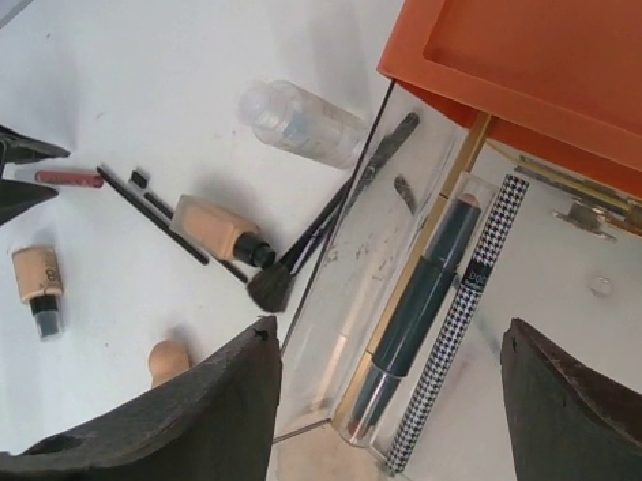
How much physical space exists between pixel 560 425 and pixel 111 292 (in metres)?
0.554

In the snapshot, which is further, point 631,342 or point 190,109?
point 190,109

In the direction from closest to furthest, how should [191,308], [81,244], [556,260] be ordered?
1. [556,260]
2. [191,308]
3. [81,244]

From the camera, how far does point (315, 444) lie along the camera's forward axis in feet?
1.417

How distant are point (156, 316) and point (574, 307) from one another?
14.55 inches

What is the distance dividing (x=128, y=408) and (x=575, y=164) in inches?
7.18

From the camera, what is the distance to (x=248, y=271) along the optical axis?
1.620 feet

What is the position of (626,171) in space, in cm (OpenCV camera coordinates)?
(11.0, -2.5, 20.0)

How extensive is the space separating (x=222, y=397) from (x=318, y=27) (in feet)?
1.392

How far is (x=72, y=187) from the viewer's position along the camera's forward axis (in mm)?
637

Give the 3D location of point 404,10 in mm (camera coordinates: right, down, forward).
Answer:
(26, -70, 178)

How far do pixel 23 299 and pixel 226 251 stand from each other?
267 mm

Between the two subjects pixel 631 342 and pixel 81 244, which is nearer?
pixel 631 342

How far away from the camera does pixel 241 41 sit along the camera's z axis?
52.1 cm

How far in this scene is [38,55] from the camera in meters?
0.691

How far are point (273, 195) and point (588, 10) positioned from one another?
1.166 feet

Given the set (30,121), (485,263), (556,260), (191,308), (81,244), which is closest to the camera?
(485,263)

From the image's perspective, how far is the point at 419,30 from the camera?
17.5 centimetres

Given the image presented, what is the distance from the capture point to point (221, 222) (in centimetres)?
47.4

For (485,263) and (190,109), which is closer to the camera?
(485,263)

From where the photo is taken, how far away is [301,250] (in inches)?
17.96

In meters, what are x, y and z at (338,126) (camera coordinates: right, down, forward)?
(0.013, -0.075, 0.394)

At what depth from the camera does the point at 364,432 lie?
0.788ft
